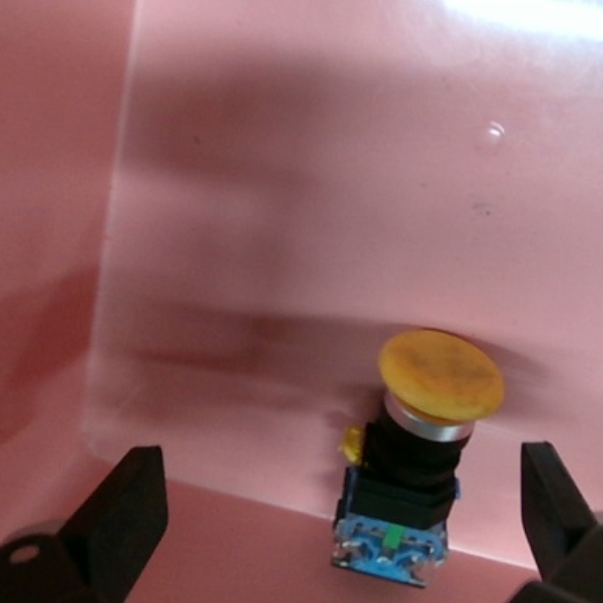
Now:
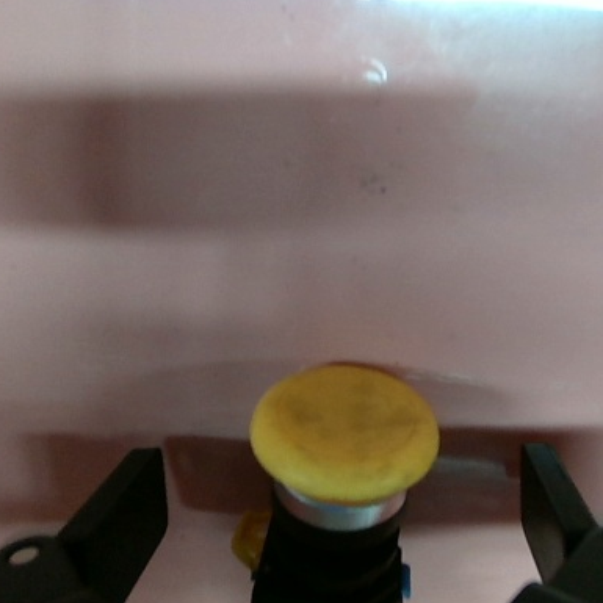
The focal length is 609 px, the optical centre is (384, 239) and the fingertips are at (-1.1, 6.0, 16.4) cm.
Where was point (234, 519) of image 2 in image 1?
[335, 431]
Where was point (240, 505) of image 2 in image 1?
[342, 420]
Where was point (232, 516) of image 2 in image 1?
[335, 428]
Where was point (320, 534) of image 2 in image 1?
[421, 441]
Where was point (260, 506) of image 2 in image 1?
[357, 424]
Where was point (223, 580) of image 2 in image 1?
[319, 477]
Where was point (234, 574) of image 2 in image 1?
[328, 473]
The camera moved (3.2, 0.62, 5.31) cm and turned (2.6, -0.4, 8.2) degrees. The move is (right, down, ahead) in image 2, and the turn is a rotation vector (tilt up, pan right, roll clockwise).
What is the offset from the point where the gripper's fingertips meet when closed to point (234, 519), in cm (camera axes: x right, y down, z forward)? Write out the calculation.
In image 1: (335, 431)
Lens distortion: small
Without the rotation = (335, 431) rotated by (-2.6, 0.4, -8.2) degrees = (369, 467)
Disparity in x = 369 - 234 = 135 px
Pixels from centre = 369 - 384 = -15 px
Depth = (focal length * move right - pixels from centre * move ahead) / disparity = (609 * 3.2 - (-15) * 5.31) / 135 = (1948.8 - (-79.65)) / 135 = 2028.45 / 135 = 15.0 cm
Right of the camera = (x - centre x) * depth / focal length = (234 - 384) * 15.0 / 609 = -3.7 cm
Down from the camera = (y - centre y) * depth / focal length = (519 - 239) * 15.0 / 609 = 6.9 cm
From the fingertips = (right, down, depth) - fingertips = (-3.7, 6.9, 15.0) - (-1.1, 6.0, 16.4) = (-2.6, 0.9, -1.4) cm
Would the fingertips close on that exact spot? maybe
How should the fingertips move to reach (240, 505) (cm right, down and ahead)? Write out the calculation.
In image 1: (342, 420)
Lens distortion: small
Without the rotation = (342, 420) rotated by (-2.6, 0.4, -8.2) degrees = (374, 454)
Disparity in x = 374 - 240 = 134 px
Pixels from centre = 374 - 384 = -10 px
Depth = (focal length * move right - pixels from centre * move ahead) / disparity = (609 * 3.2 - (-10) * 5.31) / 134 = (1948.8 - (-53.1)) / 134 = 2001.9 / 134 = 14.9 cm
Right of the camera = (x - centre x) * depth / focal length = (240 - 384) * 14.9 / 609 = -3.5 cm
Down from the camera = (y - centre y) * depth / focal length = (505 - 239) * 14.9 / 609 = 6.5 cm
From the fingertips = (right, down, depth) - fingertips = (-3.5, 6.5, 14.9) - (-1.1, 6.0, 16.4) = (-2.4, 0.5, -1.5) cm
Would the fingertips close on that exact spot? maybe
